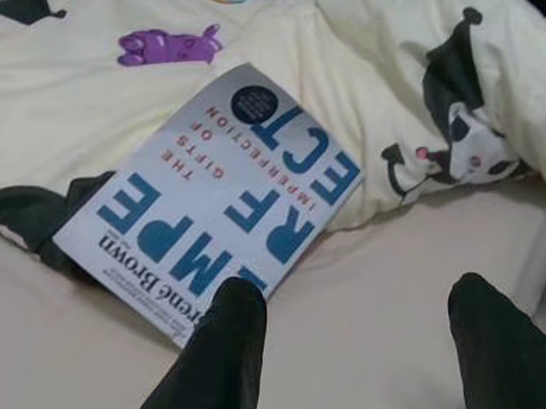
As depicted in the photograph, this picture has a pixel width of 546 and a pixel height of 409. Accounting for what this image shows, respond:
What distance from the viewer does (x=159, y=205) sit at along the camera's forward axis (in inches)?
15.94

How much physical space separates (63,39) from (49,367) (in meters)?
0.343

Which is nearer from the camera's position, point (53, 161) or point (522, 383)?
point (522, 383)

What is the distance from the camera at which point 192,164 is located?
41.2cm

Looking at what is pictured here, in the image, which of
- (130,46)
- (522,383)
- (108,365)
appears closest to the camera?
(522,383)

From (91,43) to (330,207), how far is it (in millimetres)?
321

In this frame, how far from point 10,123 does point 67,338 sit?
7.86 inches

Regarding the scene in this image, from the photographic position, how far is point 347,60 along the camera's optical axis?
1.602 feet

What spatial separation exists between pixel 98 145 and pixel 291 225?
0.180 metres

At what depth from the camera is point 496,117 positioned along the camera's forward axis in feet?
1.485

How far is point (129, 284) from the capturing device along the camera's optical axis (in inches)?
15.41

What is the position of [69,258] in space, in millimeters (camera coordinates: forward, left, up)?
(435, 152, -41)

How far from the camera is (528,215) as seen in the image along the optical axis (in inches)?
19.57

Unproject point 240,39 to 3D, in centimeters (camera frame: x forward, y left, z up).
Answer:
(51.0, 2.8, 14.7)

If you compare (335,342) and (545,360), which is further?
(335,342)

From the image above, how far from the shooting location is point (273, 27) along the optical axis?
51.8 cm

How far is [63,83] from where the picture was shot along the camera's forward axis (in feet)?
1.759

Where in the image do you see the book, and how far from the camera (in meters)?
(231, 198), 0.419 meters
